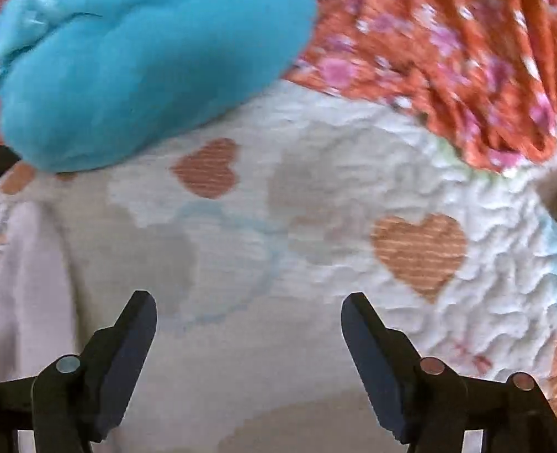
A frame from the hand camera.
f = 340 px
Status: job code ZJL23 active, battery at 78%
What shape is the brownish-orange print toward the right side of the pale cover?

It is heart-shaped.

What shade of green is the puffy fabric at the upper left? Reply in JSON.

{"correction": "The puffy fabric at the upper left is not green", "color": "bright blue"}

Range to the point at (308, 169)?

about 239 mm

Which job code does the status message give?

Job code ZJL23

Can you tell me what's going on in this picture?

Dark gripper fingers reach over a pale quilted cover with printed shapes, with a puffy blue fabric, a ruffled orange floral cloth and a greyish-lilac fabric around the edges.

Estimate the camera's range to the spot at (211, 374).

about 181 mm

